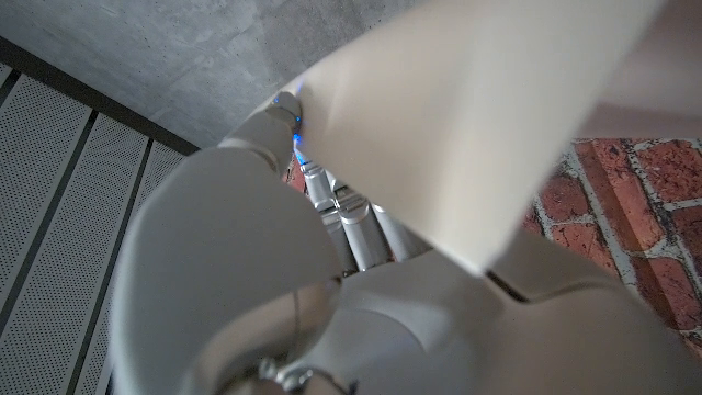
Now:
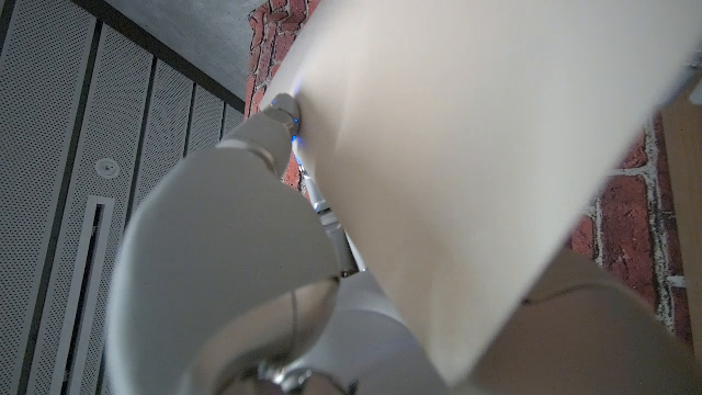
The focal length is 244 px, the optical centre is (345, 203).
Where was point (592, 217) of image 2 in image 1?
[679, 260]
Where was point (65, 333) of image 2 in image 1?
out of view
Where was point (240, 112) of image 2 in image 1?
hidden
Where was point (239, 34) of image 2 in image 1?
hidden
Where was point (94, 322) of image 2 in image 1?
out of view
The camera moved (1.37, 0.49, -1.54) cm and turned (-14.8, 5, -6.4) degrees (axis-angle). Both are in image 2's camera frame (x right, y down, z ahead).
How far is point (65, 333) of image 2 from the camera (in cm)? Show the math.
Match in image 1: out of view, so can't triangulate
Estimated depth: about 84.4 cm
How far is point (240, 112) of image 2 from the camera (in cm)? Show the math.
Match in image 1: hidden, so can't triangulate
Estimated depth: about 160.7 cm
